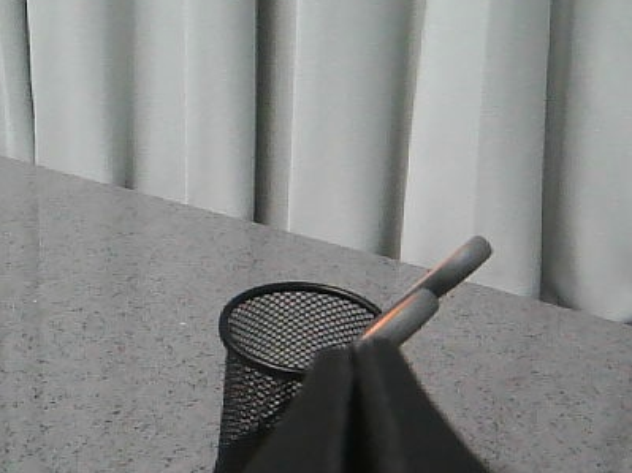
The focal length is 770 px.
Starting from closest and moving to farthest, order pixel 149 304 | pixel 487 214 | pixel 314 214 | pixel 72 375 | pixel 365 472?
pixel 365 472, pixel 72 375, pixel 149 304, pixel 487 214, pixel 314 214

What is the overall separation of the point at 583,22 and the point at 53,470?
1.635 feet

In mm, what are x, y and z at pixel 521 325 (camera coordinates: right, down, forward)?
(162, 70, 609)

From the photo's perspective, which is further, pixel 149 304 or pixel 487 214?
pixel 487 214

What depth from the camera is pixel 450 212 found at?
668mm

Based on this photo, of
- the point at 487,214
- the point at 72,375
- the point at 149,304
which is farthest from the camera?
the point at 487,214

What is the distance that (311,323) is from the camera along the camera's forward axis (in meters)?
0.433

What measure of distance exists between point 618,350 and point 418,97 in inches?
10.27

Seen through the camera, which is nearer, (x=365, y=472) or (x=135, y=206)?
(x=365, y=472)

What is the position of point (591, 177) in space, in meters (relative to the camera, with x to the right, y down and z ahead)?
(0.235, -0.050, 0.648)

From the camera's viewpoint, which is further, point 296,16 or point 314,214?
point 314,214

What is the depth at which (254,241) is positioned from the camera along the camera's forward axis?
72.0 cm

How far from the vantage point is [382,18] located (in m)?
0.656

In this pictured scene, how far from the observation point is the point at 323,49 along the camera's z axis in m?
0.665

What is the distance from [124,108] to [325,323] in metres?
0.468

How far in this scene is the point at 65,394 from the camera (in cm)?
49.2

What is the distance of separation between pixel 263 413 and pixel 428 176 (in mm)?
349

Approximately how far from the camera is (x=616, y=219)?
25.47 inches

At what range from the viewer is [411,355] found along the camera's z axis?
56.1 centimetres

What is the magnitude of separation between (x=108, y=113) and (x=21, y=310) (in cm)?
28.6

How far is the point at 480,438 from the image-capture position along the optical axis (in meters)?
0.478

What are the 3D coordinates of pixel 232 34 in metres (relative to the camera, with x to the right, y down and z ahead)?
(-0.076, -0.184, 0.702)

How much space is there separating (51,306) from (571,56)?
1.483 feet
